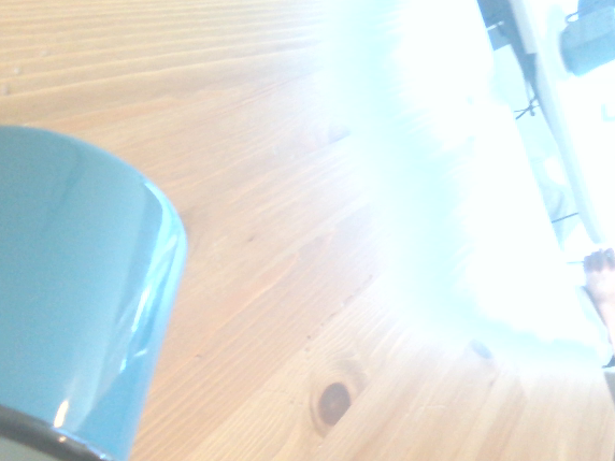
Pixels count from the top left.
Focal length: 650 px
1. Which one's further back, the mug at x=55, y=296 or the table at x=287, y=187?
the table
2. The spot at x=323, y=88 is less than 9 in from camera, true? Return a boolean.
false
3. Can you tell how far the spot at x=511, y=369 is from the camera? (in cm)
about 56.0 cm
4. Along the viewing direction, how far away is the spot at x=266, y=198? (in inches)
about 13.8 in
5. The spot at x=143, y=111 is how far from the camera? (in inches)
about 11.7 in
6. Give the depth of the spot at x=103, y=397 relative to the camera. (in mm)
about 147 mm
